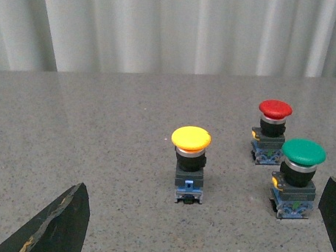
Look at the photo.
By my estimate, the yellow button near (x=190, y=163) is 289 millimeters from the camera.
